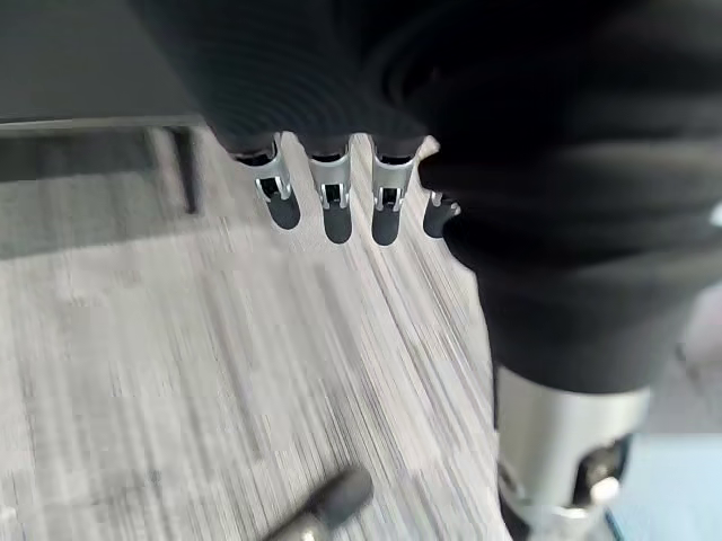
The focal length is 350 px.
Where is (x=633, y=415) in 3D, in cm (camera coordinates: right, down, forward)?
(5.7, 2.7, 7.6)

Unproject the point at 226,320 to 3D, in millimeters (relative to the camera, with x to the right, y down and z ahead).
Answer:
(-243, 50, 607)

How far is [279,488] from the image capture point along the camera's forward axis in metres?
0.547

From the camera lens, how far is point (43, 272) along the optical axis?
0.519 metres

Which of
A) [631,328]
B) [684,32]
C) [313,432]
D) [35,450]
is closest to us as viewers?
[684,32]

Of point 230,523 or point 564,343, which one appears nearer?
point 564,343

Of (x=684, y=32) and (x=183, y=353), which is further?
(x=183, y=353)

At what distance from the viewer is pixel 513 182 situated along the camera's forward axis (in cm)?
5.5

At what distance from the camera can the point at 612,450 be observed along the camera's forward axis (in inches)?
3.18

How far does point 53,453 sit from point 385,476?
1.571 feet

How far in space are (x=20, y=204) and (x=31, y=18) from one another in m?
0.397

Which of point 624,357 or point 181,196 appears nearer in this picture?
point 624,357

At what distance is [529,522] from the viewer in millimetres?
104

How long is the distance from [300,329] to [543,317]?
61.7 cm

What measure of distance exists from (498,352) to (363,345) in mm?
633

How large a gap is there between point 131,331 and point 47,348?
0.098m

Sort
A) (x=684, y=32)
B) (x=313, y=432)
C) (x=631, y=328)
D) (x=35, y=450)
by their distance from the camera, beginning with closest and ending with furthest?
(x=684, y=32), (x=631, y=328), (x=35, y=450), (x=313, y=432)

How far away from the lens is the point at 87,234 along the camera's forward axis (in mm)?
564

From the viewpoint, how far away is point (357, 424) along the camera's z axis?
63.8 centimetres

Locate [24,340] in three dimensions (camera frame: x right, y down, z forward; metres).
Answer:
(-0.465, 0.067, 0.478)

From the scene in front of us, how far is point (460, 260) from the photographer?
0.074m

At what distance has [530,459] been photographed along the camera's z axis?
3.52 inches

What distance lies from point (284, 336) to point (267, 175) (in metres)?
0.536
